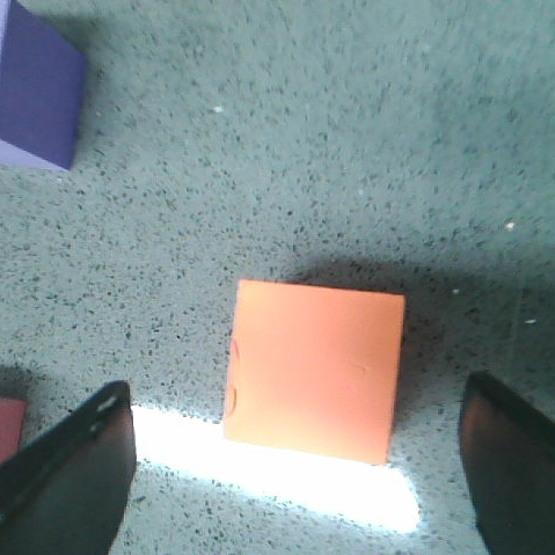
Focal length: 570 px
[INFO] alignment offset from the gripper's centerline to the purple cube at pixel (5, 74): left: 12.7 cm, up: 6.1 cm
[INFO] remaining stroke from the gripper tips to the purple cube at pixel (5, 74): 15.7 cm
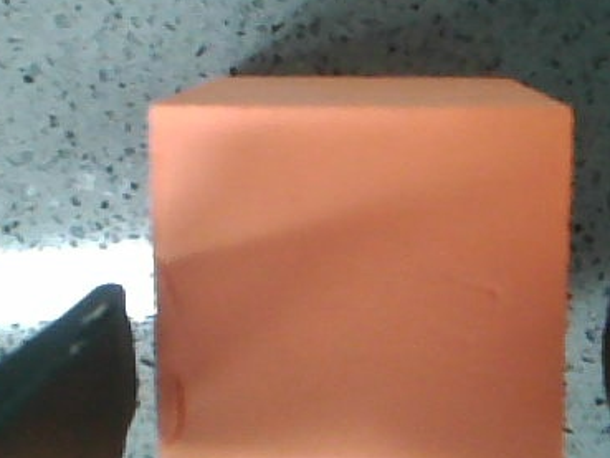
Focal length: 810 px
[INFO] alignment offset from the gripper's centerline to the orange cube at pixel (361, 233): left: 0.4 cm, up: 1.3 cm
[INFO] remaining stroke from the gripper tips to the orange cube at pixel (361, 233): 0.6 cm
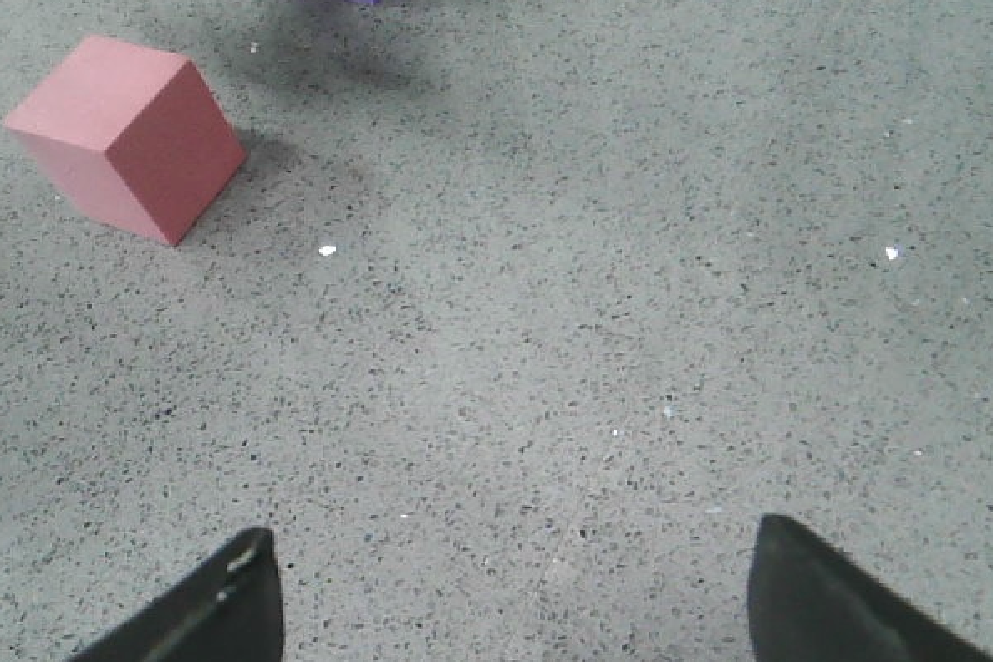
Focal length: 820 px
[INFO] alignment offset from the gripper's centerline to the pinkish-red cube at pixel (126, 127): left: 16.1 cm, up: 4.1 cm
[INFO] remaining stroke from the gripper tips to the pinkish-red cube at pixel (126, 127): 24.7 cm
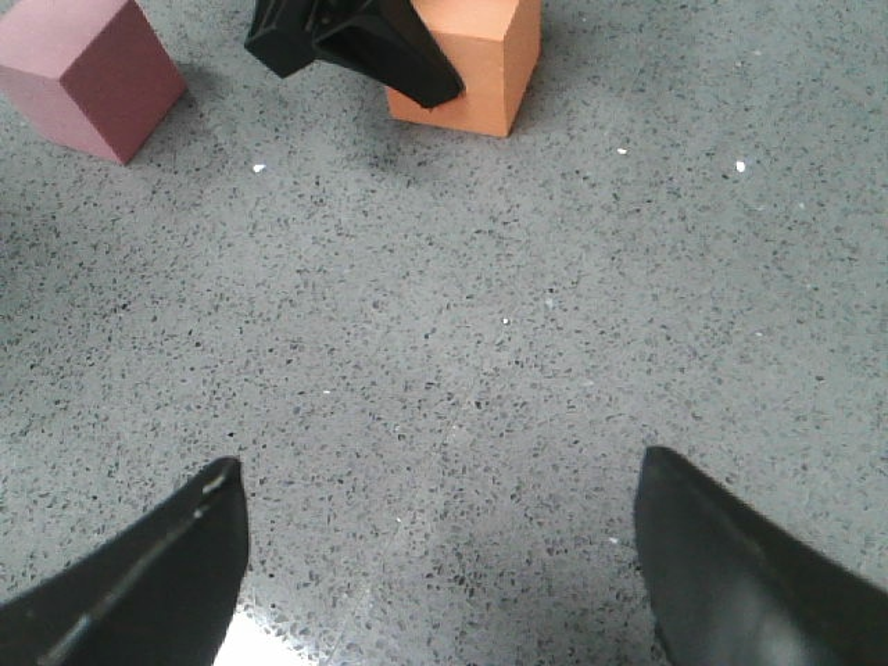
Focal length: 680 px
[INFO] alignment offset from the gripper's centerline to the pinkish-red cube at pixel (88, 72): left: 17.0 cm, up: 6.5 cm
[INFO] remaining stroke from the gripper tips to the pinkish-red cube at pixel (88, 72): 24.5 cm
